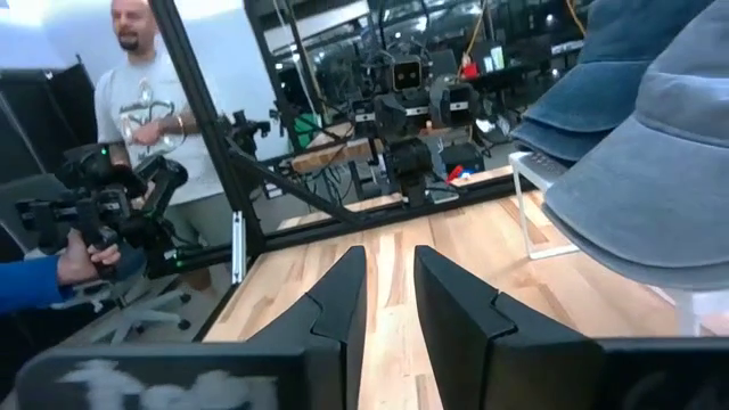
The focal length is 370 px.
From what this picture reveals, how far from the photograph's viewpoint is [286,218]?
3.219 feet

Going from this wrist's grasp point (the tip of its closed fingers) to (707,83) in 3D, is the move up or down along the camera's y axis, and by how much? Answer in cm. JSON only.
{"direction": "up", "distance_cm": 8.2}

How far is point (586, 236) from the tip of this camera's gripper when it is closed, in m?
0.162

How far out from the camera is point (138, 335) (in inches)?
94.16

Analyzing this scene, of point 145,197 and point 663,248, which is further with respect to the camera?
point 145,197

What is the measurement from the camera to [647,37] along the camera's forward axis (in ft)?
1.004

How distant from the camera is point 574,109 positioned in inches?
13.05

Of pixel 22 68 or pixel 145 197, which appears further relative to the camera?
pixel 22 68

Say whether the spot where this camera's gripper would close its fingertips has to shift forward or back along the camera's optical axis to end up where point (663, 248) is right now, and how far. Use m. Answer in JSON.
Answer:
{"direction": "forward", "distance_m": 0.082}

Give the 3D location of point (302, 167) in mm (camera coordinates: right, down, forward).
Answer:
(-301, -173, 1864)

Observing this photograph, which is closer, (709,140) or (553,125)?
(709,140)

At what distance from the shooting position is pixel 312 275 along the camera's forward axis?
662 mm

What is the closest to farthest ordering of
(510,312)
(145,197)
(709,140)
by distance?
(510,312) → (709,140) → (145,197)

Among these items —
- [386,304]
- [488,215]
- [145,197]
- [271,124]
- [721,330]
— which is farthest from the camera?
[271,124]

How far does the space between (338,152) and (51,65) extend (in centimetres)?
249.2

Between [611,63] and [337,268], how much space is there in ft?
1.174

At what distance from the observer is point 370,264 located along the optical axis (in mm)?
640

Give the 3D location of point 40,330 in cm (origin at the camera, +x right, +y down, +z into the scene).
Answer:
(-213.2, 85.2, 242.6)

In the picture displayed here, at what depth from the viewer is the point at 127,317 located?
91.89 inches

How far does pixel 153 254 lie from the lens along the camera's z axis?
33.30 inches

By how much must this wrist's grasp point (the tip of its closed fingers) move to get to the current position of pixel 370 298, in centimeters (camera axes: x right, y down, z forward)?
(0.2, 12.3, 43.4)

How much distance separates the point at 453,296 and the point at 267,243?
2.612 feet

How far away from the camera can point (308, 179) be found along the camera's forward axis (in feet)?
6.468

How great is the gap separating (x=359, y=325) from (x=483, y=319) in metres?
0.028

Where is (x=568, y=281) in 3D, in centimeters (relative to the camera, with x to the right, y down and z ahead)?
(25.7, 9.9, 45.7)

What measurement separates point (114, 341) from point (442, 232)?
2.362 meters

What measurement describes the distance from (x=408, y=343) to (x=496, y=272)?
17.0 centimetres
